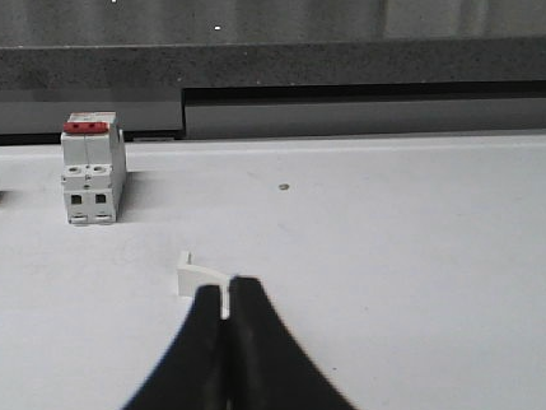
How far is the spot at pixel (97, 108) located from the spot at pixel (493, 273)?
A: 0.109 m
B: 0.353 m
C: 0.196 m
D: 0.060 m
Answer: B: 0.353 m
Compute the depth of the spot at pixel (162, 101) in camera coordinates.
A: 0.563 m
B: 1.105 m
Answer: A: 0.563 m
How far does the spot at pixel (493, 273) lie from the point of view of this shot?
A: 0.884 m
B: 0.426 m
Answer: B: 0.426 m
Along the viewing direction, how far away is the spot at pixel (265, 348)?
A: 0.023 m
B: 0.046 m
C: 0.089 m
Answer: C: 0.089 m
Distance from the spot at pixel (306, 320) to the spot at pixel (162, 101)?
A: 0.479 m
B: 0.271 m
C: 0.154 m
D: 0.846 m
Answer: B: 0.271 m
